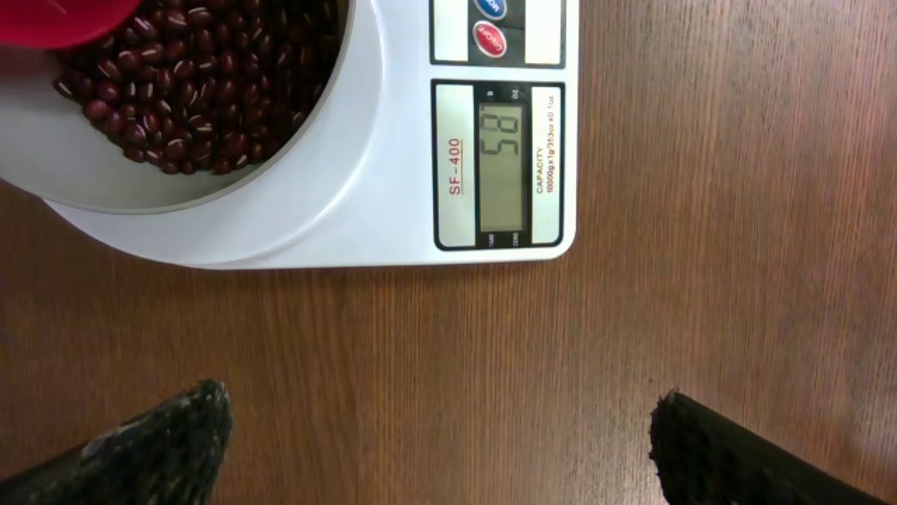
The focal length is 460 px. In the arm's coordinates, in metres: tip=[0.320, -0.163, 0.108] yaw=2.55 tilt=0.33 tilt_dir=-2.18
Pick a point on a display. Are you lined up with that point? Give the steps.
Display: at (502, 204)
Going straight down, the gripper lands at: (445, 294)
Gap right in the image: about 0.023 m
Gap up in the image: about 0.043 m
Image right, in the arm's axes = (cos(yaw), sin(yaw)) = (cos(2.55), sin(2.55)) = (-0.830, 0.558)
Image up, in the arm's axes = (-sin(yaw), cos(yaw)) = (-0.558, -0.830)
Move = gap right * image right + gap up * image up = 0.023 * (-0.830, 0.558) + 0.043 * (-0.558, -0.830) = (-0.043, -0.023) m
Target = tip + move = (0.320, -0.163) + (-0.043, -0.023) = (0.277, -0.186) m
Length of the move = sqrt((-0.043)^2 + (-0.023)^2) = 0.049 m
Lined up (within 0.02 m)? 0.049 >= 0.02, so no
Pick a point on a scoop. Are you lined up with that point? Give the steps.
Scoop: at (42, 23)
Going straight down, the gripper lands at: (445, 294)
Gap right in the image: about -0.112 m
Gap up in the image: about 0.092 m
Image right, in the arm's axes = (cos(yaw), sin(yaw)) = (cos(2.55), sin(2.55)) = (-0.830, 0.558)
Image up, in the arm's axes = (-sin(yaw), cos(yaw)) = (-0.558, -0.830)
Move = gap right * image right + gap up * image up = -0.112 * (-0.830, 0.558) + 0.092 * (-0.558, -0.830) = (0.042, -0.139) m
Target = tip + move = (0.320, -0.163) + (0.042, -0.139) = (0.362, -0.302) m
Length of the move = sqrt(0.042^2 + (-0.139)^2) = 0.145 m
Lined up (within 0.02 m)? 0.145 >= 0.02, so no
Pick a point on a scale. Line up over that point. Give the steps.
Scale: at (422, 177)
Going straight down, the gripper lands at: (445, 294)
Gap right in the image: about -0.010 m
Gap up in the image: about 0.053 m
Image right, in the arm's axes = (cos(yaw), sin(yaw)) = (cos(2.55), sin(2.55)) = (-0.830, 0.558)
Image up, in the arm's axes = (-sin(yaw), cos(yaw)) = (-0.558, -0.830)
Move = gap right * image right + gap up * image up = -0.010 * (-0.830, 0.558) + 0.053 * (-0.558, -0.830) = (-0.021, -0.050) m
Target = tip + move = (0.320, -0.163) + (-0.021, -0.050) = (0.299, -0.213) m
Length of the move = sqrt((-0.021)^2 + (-0.050)^2) = 0.054 m
Already lined up (within 0.02 m)? 0.054 >= 0.02, so no
